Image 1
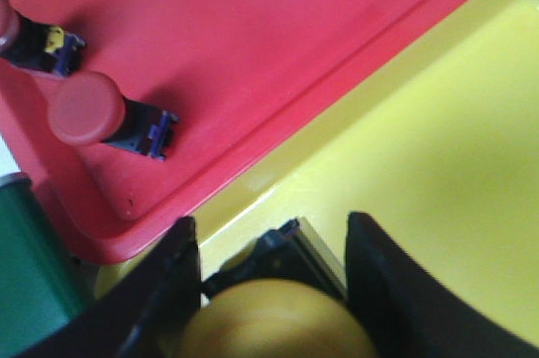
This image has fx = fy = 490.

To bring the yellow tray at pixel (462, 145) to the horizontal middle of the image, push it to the left.
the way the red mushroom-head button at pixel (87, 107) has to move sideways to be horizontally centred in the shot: right.
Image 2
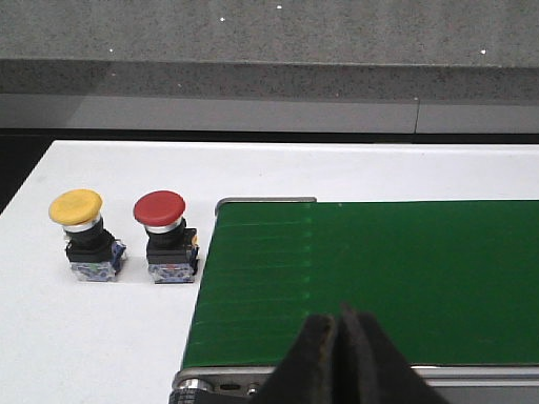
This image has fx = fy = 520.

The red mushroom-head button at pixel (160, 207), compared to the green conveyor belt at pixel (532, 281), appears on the left side in the image.
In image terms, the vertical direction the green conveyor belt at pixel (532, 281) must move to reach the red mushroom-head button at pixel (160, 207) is up.
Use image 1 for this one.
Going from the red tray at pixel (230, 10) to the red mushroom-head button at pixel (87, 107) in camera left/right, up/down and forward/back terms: 0.06 m to the left, 0.07 m down and 0.08 m back.
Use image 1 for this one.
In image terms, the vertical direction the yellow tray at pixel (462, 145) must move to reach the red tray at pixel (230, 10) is up.
